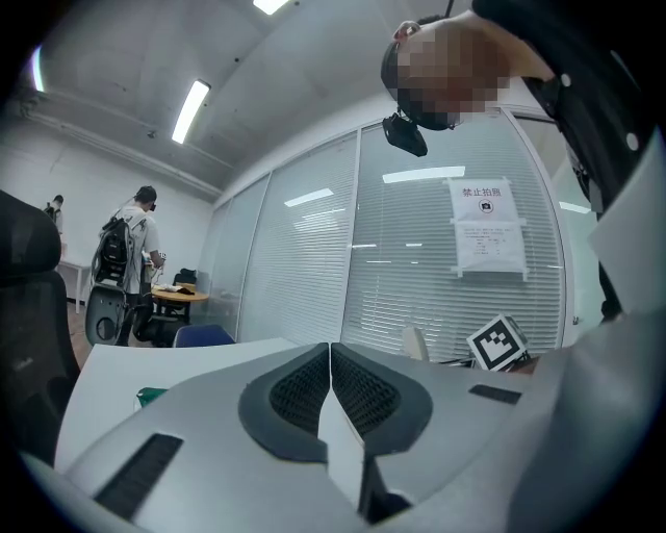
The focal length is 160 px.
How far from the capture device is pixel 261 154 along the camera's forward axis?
78.48 inches

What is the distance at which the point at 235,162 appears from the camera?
2.824 m

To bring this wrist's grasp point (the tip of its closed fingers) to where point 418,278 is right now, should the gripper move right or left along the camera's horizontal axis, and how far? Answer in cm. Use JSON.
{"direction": "right", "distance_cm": 38.6}

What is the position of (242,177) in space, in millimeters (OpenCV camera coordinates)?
(-1448, -1453, 2182)

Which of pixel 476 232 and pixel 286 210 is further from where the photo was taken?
pixel 286 210

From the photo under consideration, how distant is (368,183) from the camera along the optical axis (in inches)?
34.62

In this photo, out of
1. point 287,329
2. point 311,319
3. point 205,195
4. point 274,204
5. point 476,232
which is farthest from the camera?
point 205,195

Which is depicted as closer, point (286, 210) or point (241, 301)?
point (286, 210)

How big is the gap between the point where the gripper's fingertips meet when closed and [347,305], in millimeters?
730

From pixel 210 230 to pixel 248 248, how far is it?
2.019 meters

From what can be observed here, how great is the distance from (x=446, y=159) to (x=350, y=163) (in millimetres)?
624

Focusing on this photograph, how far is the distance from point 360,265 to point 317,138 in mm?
1333

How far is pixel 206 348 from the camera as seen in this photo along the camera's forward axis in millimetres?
602

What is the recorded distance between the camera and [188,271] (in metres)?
2.682

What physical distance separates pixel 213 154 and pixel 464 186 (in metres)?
4.255

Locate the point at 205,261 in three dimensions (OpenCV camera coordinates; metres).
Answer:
(-2.346, -0.074, 2.476)

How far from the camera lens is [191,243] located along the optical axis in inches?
107.79

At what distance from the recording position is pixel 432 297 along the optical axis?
606 mm

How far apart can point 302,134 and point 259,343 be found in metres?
2.053

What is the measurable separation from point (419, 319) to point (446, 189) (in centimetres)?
63.6

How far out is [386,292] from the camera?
723 millimetres

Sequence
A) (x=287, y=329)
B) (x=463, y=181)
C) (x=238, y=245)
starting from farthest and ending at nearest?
(x=238, y=245) → (x=287, y=329) → (x=463, y=181)

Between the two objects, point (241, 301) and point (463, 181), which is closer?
point (463, 181)

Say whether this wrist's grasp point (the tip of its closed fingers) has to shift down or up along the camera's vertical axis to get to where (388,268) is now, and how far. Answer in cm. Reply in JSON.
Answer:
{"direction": "up", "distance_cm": 4.2}

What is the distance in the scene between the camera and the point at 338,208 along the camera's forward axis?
96.7cm

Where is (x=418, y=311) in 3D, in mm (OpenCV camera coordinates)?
(386, 203, 626)

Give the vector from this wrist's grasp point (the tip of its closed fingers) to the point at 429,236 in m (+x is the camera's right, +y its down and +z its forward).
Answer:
(0.446, -0.188, 0.543)
